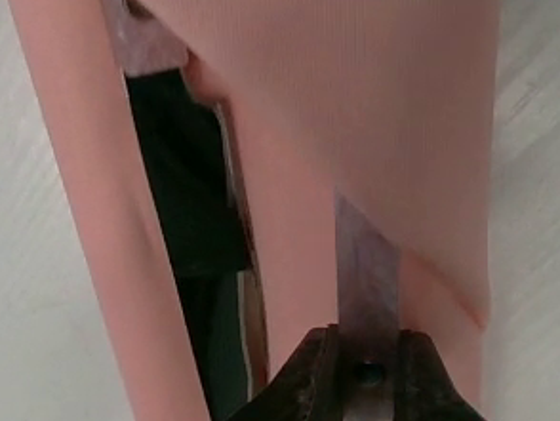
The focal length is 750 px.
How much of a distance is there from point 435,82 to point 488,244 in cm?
4.7

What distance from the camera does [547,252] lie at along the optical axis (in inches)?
6.30

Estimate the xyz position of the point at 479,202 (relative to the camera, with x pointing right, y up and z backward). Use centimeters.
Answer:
(3.9, 0.2, -14.4)

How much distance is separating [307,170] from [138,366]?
0.06 m

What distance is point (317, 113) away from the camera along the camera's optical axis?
13.2 cm

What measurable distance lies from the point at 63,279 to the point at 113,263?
0.04 metres

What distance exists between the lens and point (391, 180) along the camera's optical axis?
0.14 m

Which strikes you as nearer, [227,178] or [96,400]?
[227,178]

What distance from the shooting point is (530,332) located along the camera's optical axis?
0.17m

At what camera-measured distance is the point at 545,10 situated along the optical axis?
0.447ft

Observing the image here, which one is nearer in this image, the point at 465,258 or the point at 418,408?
the point at 418,408

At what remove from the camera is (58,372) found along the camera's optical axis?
0.644 ft

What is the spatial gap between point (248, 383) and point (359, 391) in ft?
0.10

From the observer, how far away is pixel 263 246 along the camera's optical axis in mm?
144

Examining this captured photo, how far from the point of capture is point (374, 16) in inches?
4.95

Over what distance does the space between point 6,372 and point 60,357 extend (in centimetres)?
1.6

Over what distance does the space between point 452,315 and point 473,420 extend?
6.6 cm

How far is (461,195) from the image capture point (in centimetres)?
14.0

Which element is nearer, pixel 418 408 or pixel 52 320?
pixel 418 408

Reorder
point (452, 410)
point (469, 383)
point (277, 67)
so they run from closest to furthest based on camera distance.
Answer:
point (452, 410) < point (277, 67) < point (469, 383)

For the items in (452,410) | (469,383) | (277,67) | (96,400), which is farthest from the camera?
(96,400)

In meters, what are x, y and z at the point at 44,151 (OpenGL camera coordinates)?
(-0.048, 0.012, -0.166)

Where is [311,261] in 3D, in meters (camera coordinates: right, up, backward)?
(0.006, -0.010, -0.143)
